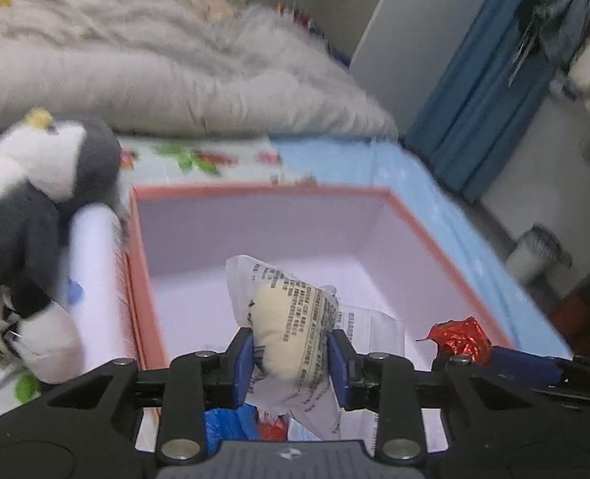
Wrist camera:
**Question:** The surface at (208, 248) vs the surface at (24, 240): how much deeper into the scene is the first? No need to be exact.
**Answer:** 118 millimetres

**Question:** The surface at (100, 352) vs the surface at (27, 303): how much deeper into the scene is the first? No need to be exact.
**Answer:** 42 millimetres

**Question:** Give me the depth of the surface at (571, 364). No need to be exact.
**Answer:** 182 millimetres

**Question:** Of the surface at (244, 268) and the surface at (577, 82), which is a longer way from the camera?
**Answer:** The surface at (577, 82)

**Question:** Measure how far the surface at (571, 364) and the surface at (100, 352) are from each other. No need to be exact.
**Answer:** 334 millimetres

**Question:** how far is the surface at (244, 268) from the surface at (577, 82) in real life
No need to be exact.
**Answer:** 1615 millimetres

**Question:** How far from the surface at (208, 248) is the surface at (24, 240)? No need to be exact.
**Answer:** 192 millimetres

